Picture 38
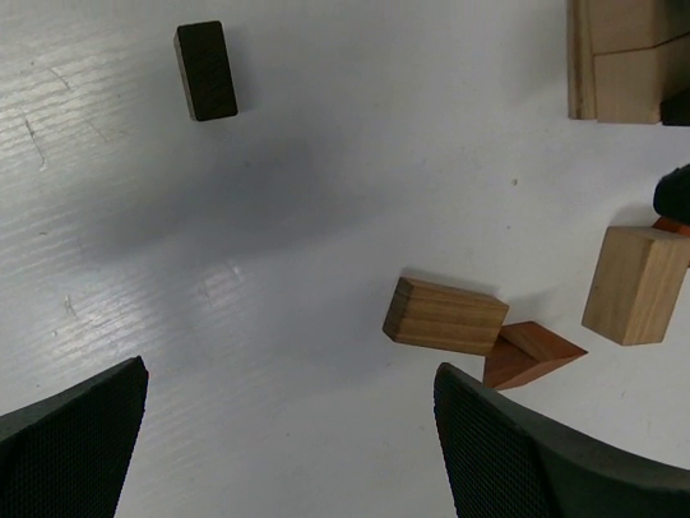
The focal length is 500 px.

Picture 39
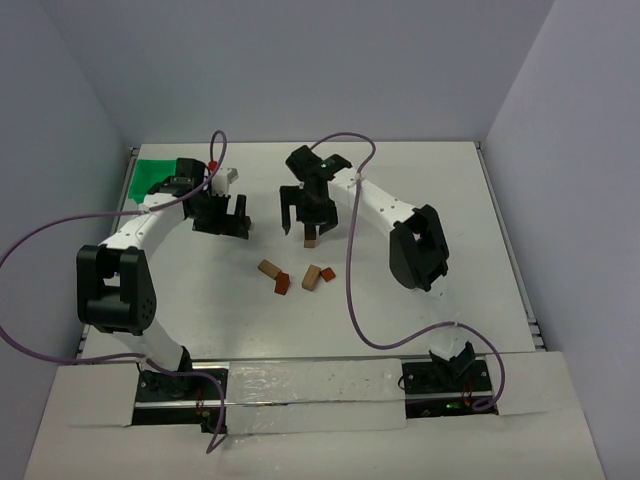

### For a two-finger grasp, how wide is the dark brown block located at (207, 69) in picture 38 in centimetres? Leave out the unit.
1.6

